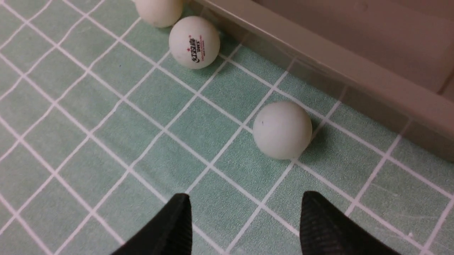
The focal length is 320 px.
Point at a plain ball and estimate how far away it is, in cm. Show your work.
Location: (282, 129)
Edges: (259, 111), (305, 149)
Apparent size = √((305 − 259)² + (149 − 111)²) = 60 px
Physical size ≈ 3.9 cm
Depth = focal length × physical size / apparent size = 320 × 3.9 / 60 = 20.8 cm
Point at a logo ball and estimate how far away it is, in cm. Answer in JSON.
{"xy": [193, 41], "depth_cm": 23.9}
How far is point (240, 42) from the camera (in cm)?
26.7
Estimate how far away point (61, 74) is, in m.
0.289
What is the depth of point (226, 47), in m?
0.276
